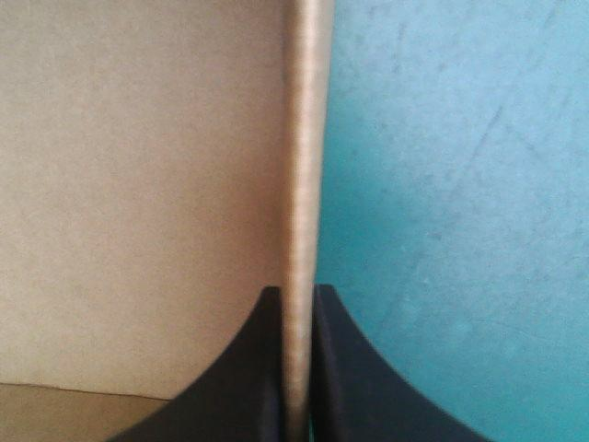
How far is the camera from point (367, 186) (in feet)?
0.535

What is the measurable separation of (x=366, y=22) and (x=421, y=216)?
2.74 inches

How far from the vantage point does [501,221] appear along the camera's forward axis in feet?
0.530

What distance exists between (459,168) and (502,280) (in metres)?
0.044

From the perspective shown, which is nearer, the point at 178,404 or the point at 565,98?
the point at 178,404

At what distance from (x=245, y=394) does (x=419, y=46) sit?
0.126 meters

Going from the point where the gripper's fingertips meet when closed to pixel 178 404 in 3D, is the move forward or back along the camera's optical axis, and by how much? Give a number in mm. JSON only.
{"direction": "back", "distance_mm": 54}

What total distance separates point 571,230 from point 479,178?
38 mm

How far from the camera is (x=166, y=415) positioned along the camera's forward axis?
2.53 inches

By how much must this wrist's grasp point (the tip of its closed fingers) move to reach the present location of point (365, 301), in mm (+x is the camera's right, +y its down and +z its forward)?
(26, 7, 51)

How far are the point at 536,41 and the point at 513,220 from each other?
0.198ft

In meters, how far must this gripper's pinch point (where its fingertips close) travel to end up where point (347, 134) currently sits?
0.068

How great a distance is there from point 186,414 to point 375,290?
0.117m

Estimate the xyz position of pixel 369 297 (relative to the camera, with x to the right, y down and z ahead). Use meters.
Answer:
(0.029, 0.037, 0.173)

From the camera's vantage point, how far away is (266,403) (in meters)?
0.069

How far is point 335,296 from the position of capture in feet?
0.368

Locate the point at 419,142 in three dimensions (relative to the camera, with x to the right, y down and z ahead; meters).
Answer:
(0.044, -0.020, 0.159)

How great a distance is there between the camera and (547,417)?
0.589 feet

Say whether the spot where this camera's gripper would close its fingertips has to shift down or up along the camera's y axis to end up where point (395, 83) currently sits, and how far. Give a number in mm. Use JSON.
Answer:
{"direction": "up", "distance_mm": 72}

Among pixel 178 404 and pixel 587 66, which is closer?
pixel 178 404

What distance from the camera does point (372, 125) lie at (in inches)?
6.25

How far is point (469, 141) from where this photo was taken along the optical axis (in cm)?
15.8

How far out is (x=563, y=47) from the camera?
15.1cm

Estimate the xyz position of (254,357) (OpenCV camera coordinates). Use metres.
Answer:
(-0.007, 0.029, 0.083)

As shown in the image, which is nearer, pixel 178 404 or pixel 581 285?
pixel 178 404
